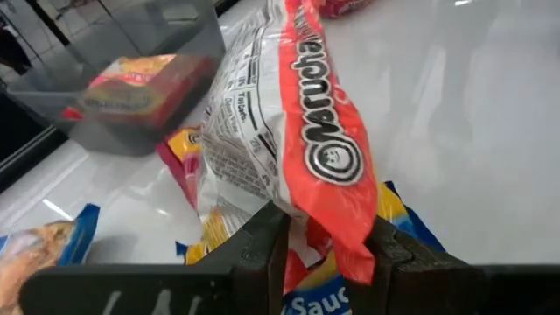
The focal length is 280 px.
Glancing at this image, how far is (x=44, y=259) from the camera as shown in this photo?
0.183 meters

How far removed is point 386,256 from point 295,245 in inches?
1.54

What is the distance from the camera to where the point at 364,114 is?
0.812ft

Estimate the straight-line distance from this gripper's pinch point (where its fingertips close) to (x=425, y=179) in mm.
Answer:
117

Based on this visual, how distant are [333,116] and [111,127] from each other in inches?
9.53

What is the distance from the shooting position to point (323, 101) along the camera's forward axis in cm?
8.2

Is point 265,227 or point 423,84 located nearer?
point 265,227

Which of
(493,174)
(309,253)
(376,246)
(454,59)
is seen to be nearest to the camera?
(376,246)

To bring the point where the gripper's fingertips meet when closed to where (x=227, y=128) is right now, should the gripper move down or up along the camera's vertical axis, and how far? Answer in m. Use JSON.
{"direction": "up", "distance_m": 0.030}

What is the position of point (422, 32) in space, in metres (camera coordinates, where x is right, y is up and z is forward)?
(0.156, 0.143, 0.315)

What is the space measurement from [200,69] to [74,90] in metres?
0.153

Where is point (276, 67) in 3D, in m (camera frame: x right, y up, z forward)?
(-0.002, 0.031, 0.096)

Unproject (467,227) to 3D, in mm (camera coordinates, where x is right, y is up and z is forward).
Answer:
(106, -38, 161)

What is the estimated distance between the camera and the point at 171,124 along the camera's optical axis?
298mm

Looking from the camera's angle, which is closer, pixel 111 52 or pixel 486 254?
pixel 486 254

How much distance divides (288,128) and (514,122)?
0.207m

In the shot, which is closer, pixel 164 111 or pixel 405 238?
pixel 405 238

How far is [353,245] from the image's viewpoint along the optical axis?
65 mm

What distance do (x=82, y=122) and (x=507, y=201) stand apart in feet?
1.085

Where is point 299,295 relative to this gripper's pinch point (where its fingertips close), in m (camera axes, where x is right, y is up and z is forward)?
(-0.003, -0.040, 0.014)

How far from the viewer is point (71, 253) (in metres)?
0.191

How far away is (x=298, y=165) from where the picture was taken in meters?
0.071

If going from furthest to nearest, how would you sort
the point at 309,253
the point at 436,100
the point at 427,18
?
the point at 427,18 → the point at 436,100 → the point at 309,253

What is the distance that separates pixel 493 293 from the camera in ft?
0.115

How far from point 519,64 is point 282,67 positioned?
0.843 ft

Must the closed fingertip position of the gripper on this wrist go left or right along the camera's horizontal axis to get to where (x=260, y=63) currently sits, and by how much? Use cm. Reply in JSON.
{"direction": "left", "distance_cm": 1.8}

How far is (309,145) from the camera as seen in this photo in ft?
0.243
